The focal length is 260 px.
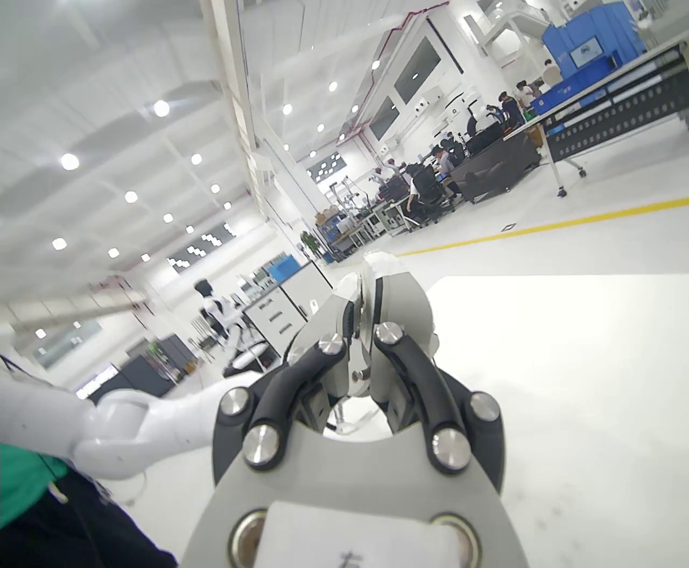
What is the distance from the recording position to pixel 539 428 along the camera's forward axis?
259 millimetres

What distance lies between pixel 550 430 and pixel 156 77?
13.683 feet

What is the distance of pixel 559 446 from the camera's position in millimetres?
232

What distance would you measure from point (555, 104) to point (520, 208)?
1.169 meters

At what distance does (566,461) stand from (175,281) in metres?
6.981

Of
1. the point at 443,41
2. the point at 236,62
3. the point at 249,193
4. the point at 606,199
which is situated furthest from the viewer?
the point at 249,193

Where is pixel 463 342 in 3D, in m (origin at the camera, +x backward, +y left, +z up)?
(-0.463, -0.218, -0.125)

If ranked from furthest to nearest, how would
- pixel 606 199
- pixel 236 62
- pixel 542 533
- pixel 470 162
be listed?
pixel 470 162 > pixel 236 62 > pixel 606 199 > pixel 542 533

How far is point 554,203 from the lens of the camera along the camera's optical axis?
2.505 m

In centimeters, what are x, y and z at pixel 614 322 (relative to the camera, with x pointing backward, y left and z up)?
(-29.4, -33.5, -6.0)

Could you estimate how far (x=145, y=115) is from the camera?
3020 millimetres

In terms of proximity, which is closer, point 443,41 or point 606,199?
point 606,199

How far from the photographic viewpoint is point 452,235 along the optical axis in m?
3.798

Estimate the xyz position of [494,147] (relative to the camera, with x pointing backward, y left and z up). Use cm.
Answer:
(-388.4, -234.6, 197.9)

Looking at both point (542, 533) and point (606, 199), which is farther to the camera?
point (606, 199)

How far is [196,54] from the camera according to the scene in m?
2.790

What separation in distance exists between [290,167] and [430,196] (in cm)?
306.6

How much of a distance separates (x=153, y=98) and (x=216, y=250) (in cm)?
370.4

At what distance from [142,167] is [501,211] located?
515.4 centimetres

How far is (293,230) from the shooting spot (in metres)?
6.606

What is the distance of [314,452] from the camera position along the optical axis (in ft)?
0.208

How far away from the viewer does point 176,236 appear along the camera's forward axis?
5.888 meters

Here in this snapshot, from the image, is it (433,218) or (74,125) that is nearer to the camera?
(74,125)
